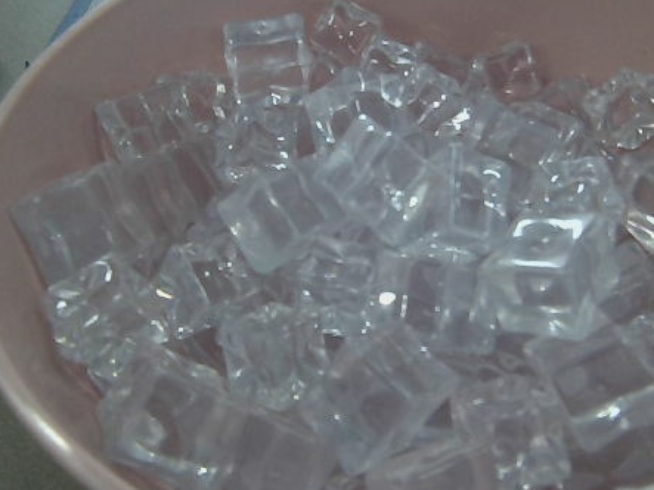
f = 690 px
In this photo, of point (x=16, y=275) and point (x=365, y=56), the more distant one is point (x=365, y=56).
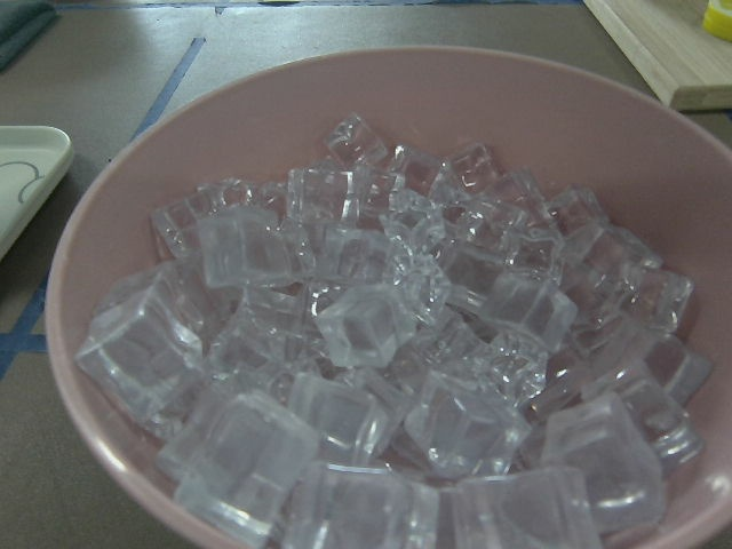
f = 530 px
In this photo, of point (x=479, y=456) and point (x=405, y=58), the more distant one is point (x=405, y=58).
